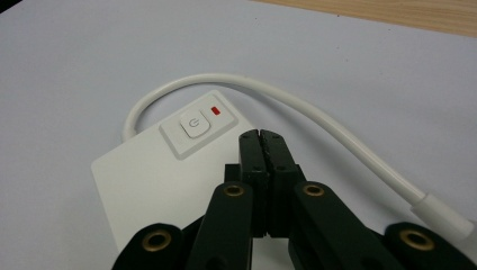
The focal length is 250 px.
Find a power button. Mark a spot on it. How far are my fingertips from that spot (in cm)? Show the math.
Where the fingertips would meet: at (257, 149), depth ~ 11.2 cm
Power button: at (194, 123), depth ~ 13.4 cm
Forward = object depth - fingertip depth = 13.4 - 11.2 = 2.2 cm
Right of the fingertips ~ -3.3 cm
Down from the fingertips ~ -1.3 cm
Distance = sqrt(forward**2 + right**2 + down**2) = sqrt(2.2**2 + (-3.3)**2 + (-1.3)**2) = 4.2 cm
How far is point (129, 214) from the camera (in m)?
0.114
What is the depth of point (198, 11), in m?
0.253
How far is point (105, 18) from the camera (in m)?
0.275
